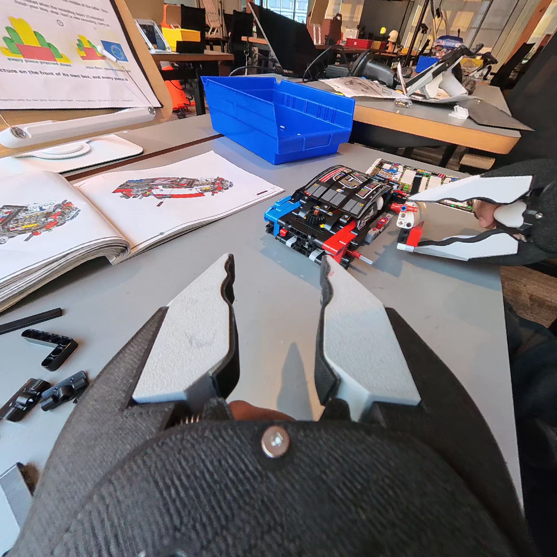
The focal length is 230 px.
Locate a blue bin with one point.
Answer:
(277, 117)

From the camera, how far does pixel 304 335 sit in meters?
0.204

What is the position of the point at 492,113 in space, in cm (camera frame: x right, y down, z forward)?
(51.6, -39.7, 56.4)

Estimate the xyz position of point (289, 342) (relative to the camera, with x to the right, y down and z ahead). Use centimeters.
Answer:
(0.9, 5.4, 19.8)

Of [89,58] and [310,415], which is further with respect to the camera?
[89,58]

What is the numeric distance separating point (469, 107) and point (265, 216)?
694 millimetres

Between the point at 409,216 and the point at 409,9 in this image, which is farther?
the point at 409,9

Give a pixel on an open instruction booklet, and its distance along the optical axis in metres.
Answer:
(126,211), 0.294 metres

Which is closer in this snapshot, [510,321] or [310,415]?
[310,415]

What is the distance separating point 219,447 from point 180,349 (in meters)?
0.034

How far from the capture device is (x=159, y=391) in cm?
6.3

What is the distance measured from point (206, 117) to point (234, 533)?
0.831 m

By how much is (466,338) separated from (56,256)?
375mm

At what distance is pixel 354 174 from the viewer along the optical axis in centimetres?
28.5

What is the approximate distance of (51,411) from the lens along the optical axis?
0.149 m

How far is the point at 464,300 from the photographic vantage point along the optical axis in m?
0.250

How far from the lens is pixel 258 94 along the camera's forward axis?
617mm

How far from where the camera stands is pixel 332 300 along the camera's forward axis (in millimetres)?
95

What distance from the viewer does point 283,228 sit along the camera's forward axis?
0.255m
